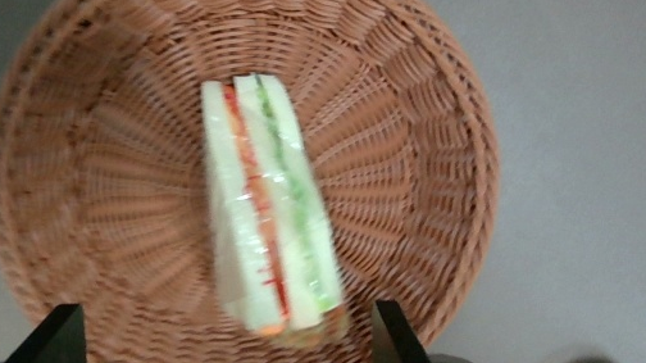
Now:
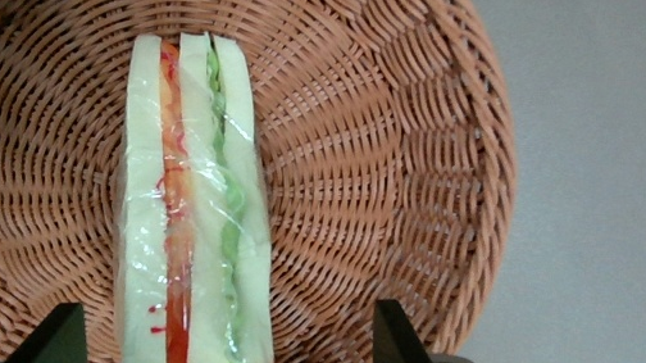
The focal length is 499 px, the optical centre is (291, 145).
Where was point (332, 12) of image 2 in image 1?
[343, 41]
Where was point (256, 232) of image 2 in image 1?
[317, 212]
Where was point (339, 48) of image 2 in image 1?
[351, 67]
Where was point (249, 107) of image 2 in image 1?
[295, 124]
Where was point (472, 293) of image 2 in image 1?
[477, 237]
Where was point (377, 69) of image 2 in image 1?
[383, 79]
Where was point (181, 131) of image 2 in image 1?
[251, 150]
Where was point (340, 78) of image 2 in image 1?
[356, 90]
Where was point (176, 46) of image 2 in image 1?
[232, 87]
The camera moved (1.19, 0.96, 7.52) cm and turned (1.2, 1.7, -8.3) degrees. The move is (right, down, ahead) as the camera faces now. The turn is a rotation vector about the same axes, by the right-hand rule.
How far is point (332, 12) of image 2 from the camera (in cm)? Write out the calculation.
In image 1: (343, 41)
Lens distortion: small
With the camera's turn undone = (343, 41) rotated by (-1.2, -1.7, 8.3) degrees = (342, 60)
Shift in y = 60 - 12 = 48 px
Pixels from centre = 60 - 145 = -85 px
Depth = (focal length * move down - pixels from centre * move ahead) / shift = (499 * 0.96 - (-85) * 7.52) / 48 = (479.04 - (-639.2)) / 48 = 1118.24 / 48 = 23.3 cm
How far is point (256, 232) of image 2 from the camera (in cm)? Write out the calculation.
In image 1: (317, 212)
Lens distortion: small
With the camera's turn undone = (317, 212) rotated by (-1.2, -1.7, 8.3) degrees = (292, 225)
Shift in x = 292 - 256 = 36 px
Pixels from centre = 292 - 291 = 1 px
Depth = (focal length * move right - pixels from centre * move ahead) / shift = (499 * 1.19 - 1 * 7.52) / 36 = (593.81 - 7.52) / 36 = 586.29 / 36 = 16.3 cm
